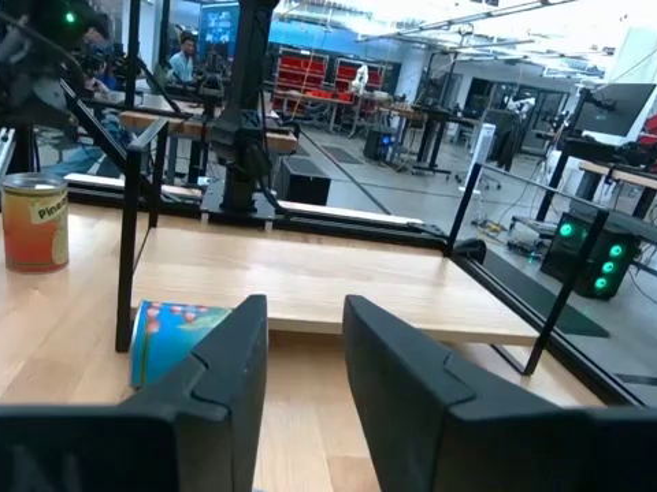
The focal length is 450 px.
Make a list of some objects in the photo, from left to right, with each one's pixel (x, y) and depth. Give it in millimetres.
- orange soup can: [33, 205]; 463 mm
- blue can: [164, 332]; 325 mm
- black computer tower: [379, 141]; 4093 mm
- black computer tower: [615, 250]; 2862 mm
- black monitor: [617, 105]; 3035 mm

